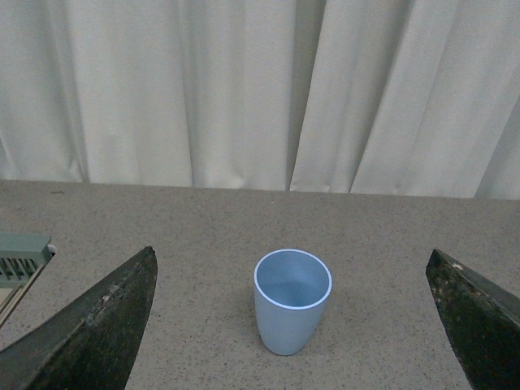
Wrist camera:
Q1. Hey, how wide's the blue cup, in centimetres? Number only.
A1. 7.0

Q2. The blue cup length, in centimetres? Number only.
A2. 11.2

